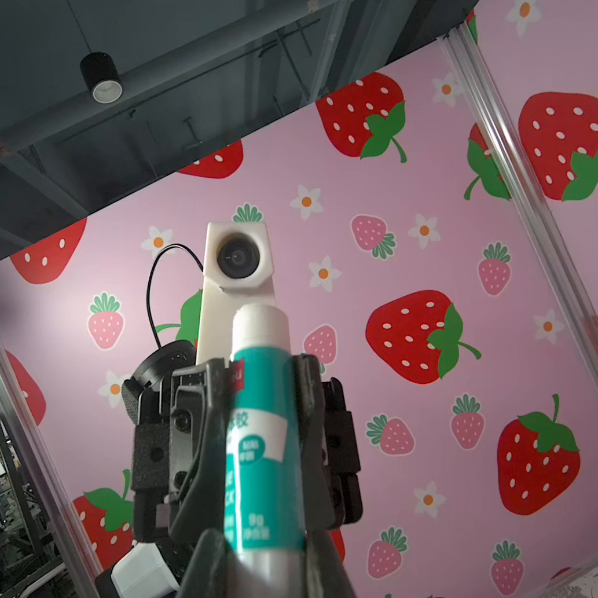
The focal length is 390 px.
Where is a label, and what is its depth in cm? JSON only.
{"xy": [264, 498], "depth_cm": 9.1}
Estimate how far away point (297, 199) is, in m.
0.72
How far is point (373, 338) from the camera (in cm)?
72.2
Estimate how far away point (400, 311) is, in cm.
72.5
